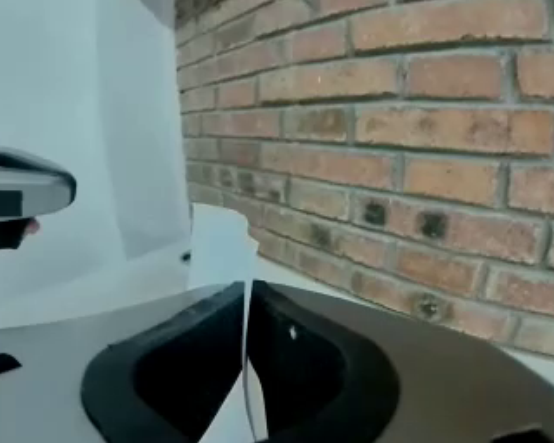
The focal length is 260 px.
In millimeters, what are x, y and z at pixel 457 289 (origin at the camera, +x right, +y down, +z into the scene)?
(228, 95, 310)

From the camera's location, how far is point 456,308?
1.046 feet

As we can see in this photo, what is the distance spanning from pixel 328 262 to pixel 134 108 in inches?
21.37

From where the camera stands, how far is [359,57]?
11.32 inches

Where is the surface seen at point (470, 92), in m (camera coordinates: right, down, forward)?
(0.211, -0.125, 0.227)

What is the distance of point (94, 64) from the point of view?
0.434 meters

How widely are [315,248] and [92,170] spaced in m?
0.519

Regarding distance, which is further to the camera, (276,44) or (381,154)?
(276,44)

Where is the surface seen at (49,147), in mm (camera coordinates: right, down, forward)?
(-580, -160, 506)

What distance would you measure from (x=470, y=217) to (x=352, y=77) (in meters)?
0.224

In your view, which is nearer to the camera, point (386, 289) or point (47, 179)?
point (47, 179)

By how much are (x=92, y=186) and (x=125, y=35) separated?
1.226ft

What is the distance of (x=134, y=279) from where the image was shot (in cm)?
48.7

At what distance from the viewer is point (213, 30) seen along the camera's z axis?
42.9 centimetres

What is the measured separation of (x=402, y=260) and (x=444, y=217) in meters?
0.083

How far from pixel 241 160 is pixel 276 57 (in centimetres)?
20.5

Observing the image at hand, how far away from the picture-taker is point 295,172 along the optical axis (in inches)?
16.53

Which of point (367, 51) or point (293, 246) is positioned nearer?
point (367, 51)

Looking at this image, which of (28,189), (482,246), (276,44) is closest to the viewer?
(28,189)

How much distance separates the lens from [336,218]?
397 millimetres

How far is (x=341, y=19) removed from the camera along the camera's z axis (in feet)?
0.913

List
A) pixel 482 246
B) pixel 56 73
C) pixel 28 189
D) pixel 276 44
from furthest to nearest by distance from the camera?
pixel 56 73
pixel 276 44
pixel 482 246
pixel 28 189

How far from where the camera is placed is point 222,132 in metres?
0.507
